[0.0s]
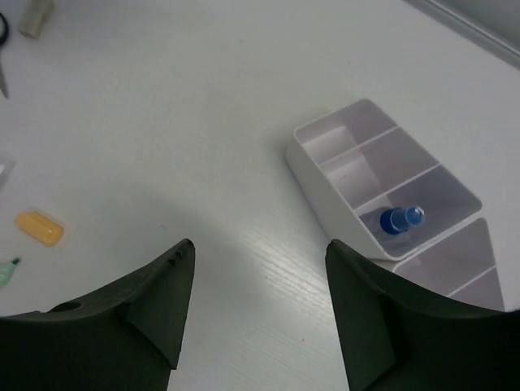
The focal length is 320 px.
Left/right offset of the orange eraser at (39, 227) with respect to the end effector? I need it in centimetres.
left 23.5
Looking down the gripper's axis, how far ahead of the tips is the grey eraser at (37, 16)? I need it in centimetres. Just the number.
33.9
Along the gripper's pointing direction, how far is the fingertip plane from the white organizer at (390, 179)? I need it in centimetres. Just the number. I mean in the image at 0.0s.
17.2
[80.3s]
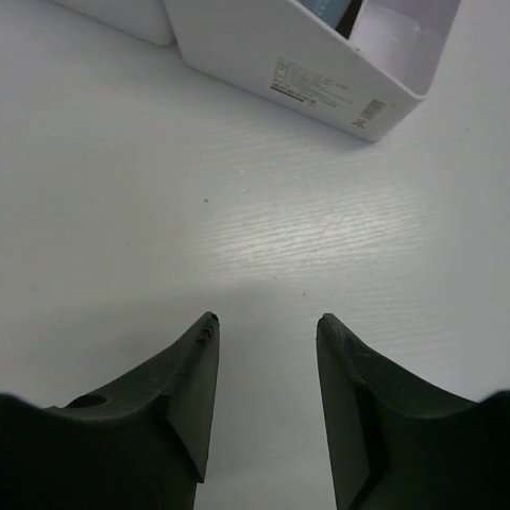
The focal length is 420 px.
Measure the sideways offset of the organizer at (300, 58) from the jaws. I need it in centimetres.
right 1.7
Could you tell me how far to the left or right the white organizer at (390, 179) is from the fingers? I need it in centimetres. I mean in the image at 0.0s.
right 14.6
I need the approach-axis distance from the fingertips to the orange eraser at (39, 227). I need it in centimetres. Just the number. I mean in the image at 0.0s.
12.0
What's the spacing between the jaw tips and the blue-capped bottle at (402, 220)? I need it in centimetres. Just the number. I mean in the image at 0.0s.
15.8
